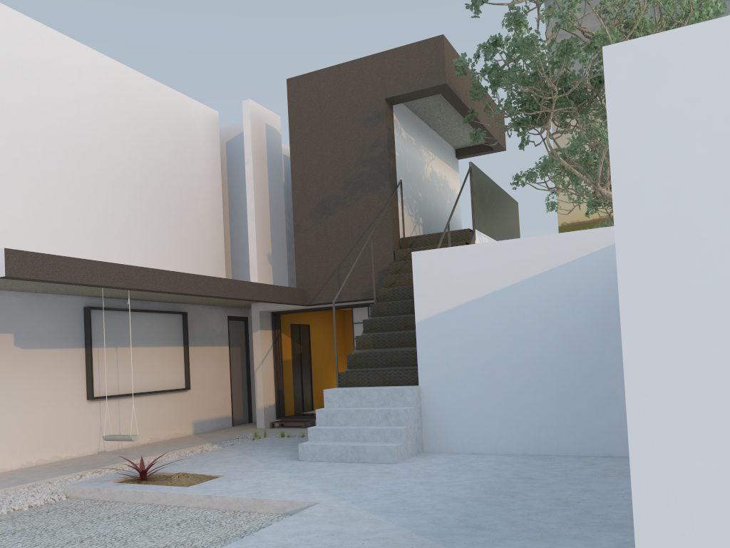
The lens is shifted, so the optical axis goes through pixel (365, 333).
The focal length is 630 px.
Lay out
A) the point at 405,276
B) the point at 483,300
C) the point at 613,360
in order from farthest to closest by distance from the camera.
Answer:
1. the point at 405,276
2. the point at 483,300
3. the point at 613,360

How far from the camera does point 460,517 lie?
4.17 meters

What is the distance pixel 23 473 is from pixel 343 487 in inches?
170

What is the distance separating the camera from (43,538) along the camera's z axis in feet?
15.2

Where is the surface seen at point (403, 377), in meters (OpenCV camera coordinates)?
(0.44, 0.52, 7.34)

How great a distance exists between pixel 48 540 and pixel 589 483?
411 cm

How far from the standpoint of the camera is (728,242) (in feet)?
7.34

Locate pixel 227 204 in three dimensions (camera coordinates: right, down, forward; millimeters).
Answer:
(-2693, -2531, 12350)

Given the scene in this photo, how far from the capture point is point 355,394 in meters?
7.22

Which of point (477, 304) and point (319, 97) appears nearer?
point (477, 304)

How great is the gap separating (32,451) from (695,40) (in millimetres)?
8160

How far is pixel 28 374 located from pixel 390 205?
5474mm

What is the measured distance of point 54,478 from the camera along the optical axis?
22.8 feet

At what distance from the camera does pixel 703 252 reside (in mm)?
2270

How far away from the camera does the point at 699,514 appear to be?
2268 mm

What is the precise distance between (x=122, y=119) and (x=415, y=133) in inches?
184

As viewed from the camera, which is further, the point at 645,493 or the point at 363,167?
the point at 363,167

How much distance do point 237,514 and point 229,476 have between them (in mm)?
1146

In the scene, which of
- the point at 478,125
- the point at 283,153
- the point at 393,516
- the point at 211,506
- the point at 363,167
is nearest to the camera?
the point at 393,516

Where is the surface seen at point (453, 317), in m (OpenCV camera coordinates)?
(0.97, -0.18, 6.88)

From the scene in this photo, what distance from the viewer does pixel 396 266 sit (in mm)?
9256

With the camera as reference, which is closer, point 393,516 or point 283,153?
point 393,516

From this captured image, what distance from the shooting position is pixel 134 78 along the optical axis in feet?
32.2
